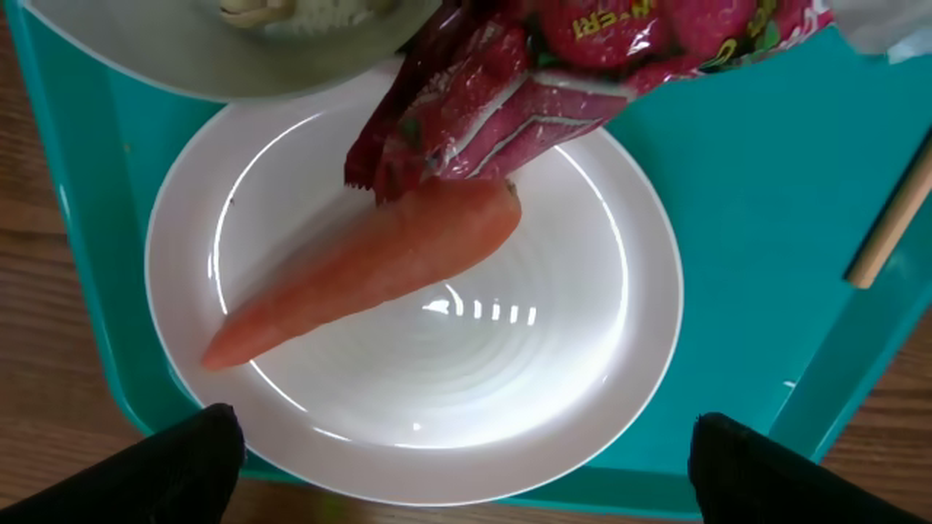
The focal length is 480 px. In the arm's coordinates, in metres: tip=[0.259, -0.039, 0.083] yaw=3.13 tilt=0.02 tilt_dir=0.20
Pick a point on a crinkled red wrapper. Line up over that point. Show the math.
Crinkled red wrapper: pixel (526, 70)
Where the gripper would land: (468, 282)
Offset right in the picture ≈ 0.011 m
Offset up in the picture ≈ 0.065 m
Picture right, in the arm's axes = (cos(yaw), sin(yaw)) = (cos(3.13), sin(3.13)) = (-1.000, 0.012)
Picture up, in the arm's axes = (-sin(yaw), cos(yaw)) = (-0.012, -1.000)
Move = offset right × picture right + offset up × picture up = 0.011 × (-1.000, 0.012) + 0.065 × (-0.012, -1.000) = (-0.012, -0.065) m
New position = tip + move = (0.259, -0.039) + (-0.012, -0.065) = (0.247, -0.104) m
Length of the move = √((-0.012)² + (-0.065)²) = 0.066 m
Lined up to begin with (within 0.02 m)? 0.066 ≥ 0.02, so no
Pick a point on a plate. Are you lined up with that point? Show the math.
Plate: pixel (439, 402)
Where the gripper would land: (468, 282)
Offset right in the picture ≈ -0.012 m
Offset up in the picture ≈ -0.074 m
Picture right, in the arm's axes = (cos(yaw), sin(yaw)) = (cos(3.13), sin(3.13)) = (-1.000, 0.012)
Picture up, in the arm's axes = (-sin(yaw), cos(yaw)) = (-0.012, -1.000)
Move = offset right × picture right + offset up × picture up = -0.012 × (-1.000, 0.012) + (-0.074) × (-0.012, -1.000) = (0.013, 0.074) m
New position = tip + move = (0.259, -0.039) + (0.013, 0.074) = (0.272, 0.035) m
Length of the move = √(0.013² + 0.074²) = 0.075 m
Lined up (within 0.02 m)? 0.075 ≥ 0.02, so no
